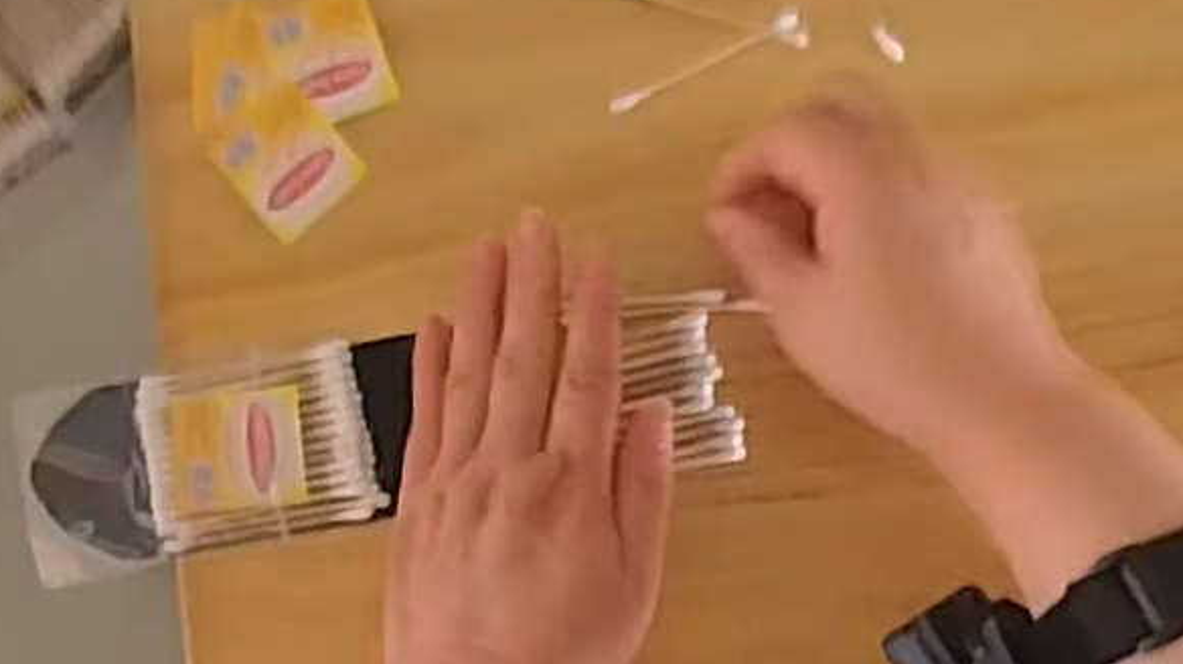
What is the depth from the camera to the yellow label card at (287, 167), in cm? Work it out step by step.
Opposite edges: (240, 108), (339, 207)
True span across the line of sight ≈ 4.9 cm
Span in pixels = √((339 - 240)² + (207 - 108)²) = 140 px
Focal length ≈ 1460 px
Distance = focal length × true span / span in pixels = 1460 × 4.9 / 140 = 51.1 cm
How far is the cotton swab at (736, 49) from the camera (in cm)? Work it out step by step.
Opposite edges: (613, 98), (808, 27)
True span across the line of sight ≈ 7.2 cm
Span in pixels = √((808 - 613)² + (98 - 27)²) = 208 px
Distance = focal length × true span / span in pixels = 1460 × 7.2 / 208 = 50.5 cm
